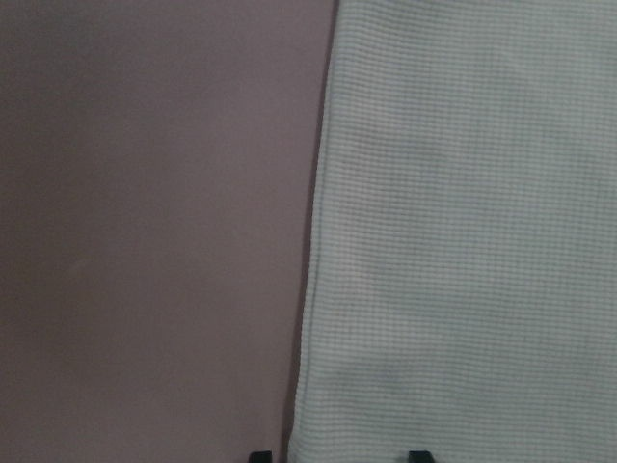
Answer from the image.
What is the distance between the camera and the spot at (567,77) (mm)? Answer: 157 millimetres
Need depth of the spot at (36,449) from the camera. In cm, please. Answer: 15.4 centimetres
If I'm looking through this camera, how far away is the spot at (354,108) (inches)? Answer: 6.1 inches
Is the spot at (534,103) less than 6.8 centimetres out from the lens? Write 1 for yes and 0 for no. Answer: 0
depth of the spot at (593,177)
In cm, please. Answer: 15.6 centimetres
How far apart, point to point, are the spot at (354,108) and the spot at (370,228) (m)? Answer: 0.042 metres
